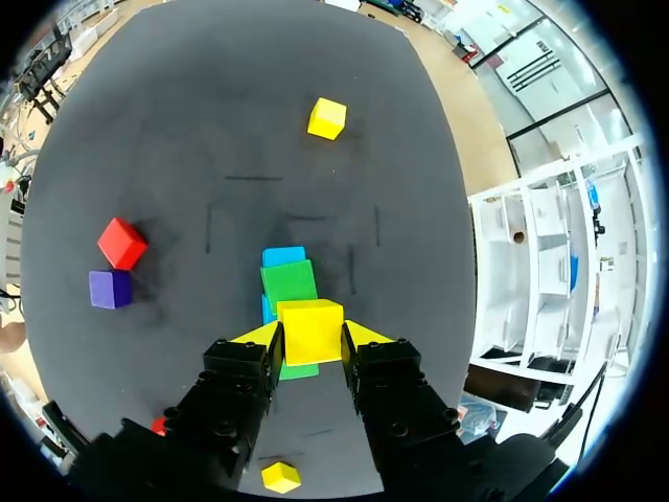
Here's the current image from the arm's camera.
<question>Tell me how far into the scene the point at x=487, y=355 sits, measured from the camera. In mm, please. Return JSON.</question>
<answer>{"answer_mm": 1104}</answer>
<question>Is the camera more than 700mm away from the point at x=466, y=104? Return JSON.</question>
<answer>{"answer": true}</answer>
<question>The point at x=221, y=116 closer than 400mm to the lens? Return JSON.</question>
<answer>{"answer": true}</answer>
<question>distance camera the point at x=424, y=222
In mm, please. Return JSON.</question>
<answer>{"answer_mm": 246}</answer>
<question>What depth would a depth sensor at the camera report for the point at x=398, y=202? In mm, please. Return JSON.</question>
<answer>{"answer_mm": 236}</answer>
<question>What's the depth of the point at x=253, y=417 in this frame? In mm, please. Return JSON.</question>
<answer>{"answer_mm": 51}</answer>
